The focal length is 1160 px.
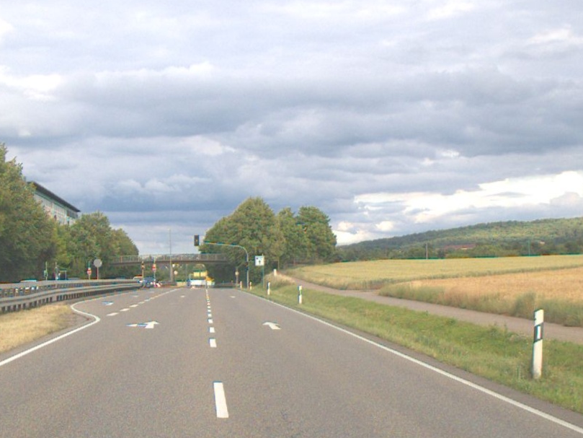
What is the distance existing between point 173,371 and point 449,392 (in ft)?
15.3

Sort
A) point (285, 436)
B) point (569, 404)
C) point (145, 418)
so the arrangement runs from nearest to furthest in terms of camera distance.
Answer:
point (285, 436)
point (145, 418)
point (569, 404)

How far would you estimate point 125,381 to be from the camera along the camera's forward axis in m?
16.1

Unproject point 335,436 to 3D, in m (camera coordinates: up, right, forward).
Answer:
(-1.97, 0.41, 11.07)

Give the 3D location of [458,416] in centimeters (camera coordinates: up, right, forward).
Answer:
(-204, 179, 1271)

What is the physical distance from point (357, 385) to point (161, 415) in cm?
428

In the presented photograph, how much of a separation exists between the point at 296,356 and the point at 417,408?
7.65m

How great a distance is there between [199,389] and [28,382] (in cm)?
248

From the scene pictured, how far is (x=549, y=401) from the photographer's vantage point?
14.4 m

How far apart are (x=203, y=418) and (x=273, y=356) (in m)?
8.89

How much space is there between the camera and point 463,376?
694 inches

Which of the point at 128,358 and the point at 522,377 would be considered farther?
the point at 128,358

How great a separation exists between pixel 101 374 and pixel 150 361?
8.49 ft

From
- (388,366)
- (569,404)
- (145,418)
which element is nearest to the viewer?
(145,418)

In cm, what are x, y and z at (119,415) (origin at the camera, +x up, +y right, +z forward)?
(-199, -182, 1223)

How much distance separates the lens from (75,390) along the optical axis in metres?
14.8

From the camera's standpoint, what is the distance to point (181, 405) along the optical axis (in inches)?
521

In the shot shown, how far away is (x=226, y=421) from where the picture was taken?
39.2 feet

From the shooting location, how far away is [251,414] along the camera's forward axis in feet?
41.2

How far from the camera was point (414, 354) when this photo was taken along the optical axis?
21942 mm

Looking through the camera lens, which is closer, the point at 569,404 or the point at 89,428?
the point at 89,428

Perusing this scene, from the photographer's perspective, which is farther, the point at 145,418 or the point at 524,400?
the point at 524,400

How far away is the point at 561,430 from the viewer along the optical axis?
38.0 ft
